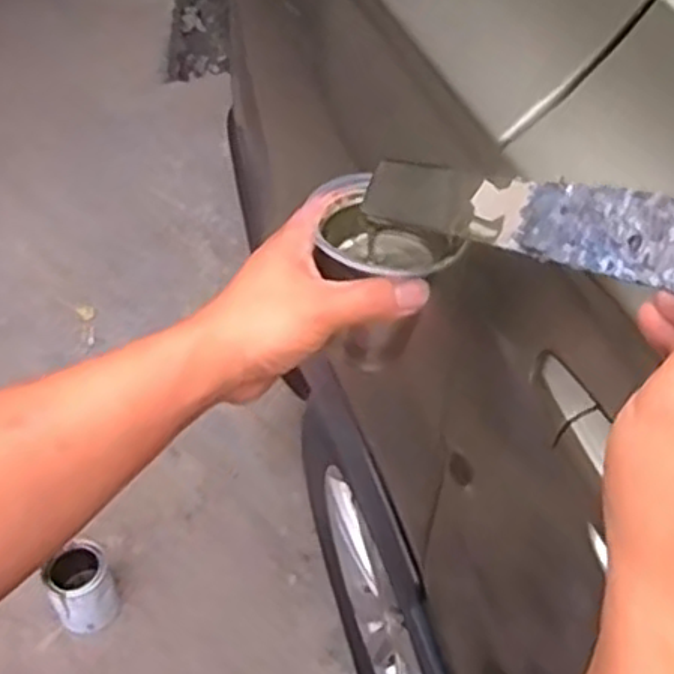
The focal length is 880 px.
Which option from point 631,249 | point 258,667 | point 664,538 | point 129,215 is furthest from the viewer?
point 129,215

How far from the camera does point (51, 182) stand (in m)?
2.190

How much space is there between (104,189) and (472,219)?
1873 mm

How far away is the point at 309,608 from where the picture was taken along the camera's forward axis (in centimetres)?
151.1

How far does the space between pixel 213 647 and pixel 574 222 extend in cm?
130.2

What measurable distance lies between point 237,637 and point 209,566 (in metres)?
0.144

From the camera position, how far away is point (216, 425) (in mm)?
1815

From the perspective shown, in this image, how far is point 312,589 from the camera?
153.4 centimetres

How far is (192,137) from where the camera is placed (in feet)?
7.392

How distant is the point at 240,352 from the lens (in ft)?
1.455

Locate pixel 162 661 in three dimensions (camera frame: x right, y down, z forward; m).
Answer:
(-0.291, 0.539, 1.479)

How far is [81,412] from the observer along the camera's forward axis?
0.401 meters

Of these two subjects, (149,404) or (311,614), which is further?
(311,614)

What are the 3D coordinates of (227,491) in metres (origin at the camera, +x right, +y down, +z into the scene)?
(-0.213, 0.298, 1.710)

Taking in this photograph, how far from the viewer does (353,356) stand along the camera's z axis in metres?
0.532

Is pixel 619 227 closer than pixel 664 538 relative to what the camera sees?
No

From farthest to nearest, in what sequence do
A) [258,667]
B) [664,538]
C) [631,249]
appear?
[258,667] → [631,249] → [664,538]

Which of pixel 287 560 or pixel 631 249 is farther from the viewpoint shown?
pixel 287 560

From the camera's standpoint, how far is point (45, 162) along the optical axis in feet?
7.361

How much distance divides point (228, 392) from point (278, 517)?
1.236 meters

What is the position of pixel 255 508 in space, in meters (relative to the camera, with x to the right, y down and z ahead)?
(-0.155, 0.323, 1.674)

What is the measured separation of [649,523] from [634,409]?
35 mm

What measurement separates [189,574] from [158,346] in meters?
1.234
